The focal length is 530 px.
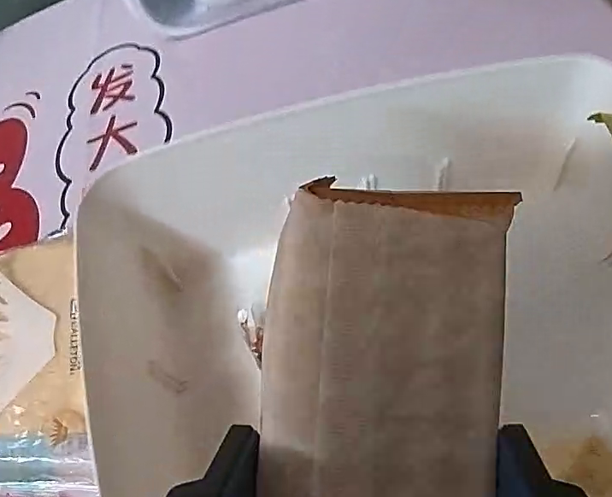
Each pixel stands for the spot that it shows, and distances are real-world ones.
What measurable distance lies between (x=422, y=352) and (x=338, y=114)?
5.07 inches

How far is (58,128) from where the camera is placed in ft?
1.186

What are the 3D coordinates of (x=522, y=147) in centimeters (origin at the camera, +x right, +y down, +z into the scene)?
(10.9, -5.4, 25.1)

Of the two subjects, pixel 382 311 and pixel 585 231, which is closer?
pixel 382 311

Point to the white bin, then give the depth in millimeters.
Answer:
(91, 274), 190 millimeters

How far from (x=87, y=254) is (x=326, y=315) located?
11.9cm

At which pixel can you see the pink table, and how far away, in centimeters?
[339,18], 37.7 centimeters

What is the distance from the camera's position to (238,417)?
23.3 centimetres

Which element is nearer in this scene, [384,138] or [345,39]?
[384,138]

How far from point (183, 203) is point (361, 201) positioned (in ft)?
0.423

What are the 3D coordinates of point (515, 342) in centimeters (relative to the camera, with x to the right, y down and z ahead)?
(9.9, 4.4, 23.3)

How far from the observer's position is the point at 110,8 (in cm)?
43.9

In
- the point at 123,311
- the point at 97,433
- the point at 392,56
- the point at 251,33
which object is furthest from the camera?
the point at 251,33

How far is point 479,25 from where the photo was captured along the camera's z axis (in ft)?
1.172

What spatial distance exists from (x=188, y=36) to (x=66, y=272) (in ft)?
0.742

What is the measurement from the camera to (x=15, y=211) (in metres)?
0.327

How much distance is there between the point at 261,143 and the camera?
0.713ft

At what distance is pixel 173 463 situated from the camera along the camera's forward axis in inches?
7.86

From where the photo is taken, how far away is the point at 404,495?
0.101m

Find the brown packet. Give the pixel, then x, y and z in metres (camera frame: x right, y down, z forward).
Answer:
(382,411), at (0.016, 0.035, 0.108)
